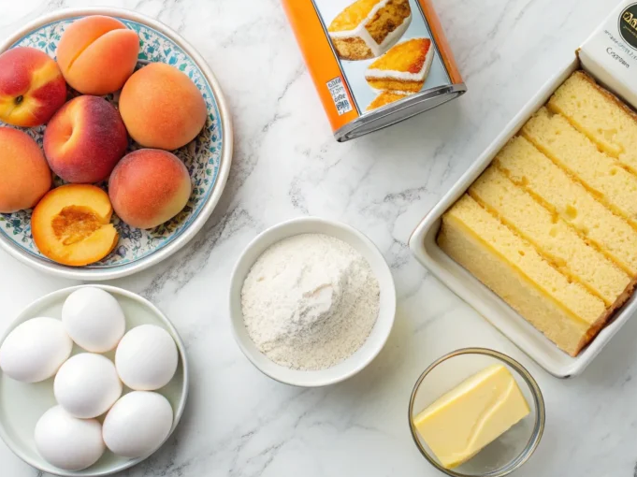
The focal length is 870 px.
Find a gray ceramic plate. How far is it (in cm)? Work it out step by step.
Position in the image: (192, 154)
Endpoints: (27, 262), (194, 51)
Apparent size = sqrt((194 - 27)^2 + (262 - 51)^2) = 269 px
Physical size: about 22.3 cm
Distance = focal length * physical size / apparent size = 870 * 22.3 / 269 = 72.1 cm
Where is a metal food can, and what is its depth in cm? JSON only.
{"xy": [363, 17], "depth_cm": 65.2}
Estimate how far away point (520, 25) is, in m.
0.758
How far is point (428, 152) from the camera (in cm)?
75.4
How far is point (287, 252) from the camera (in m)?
0.705
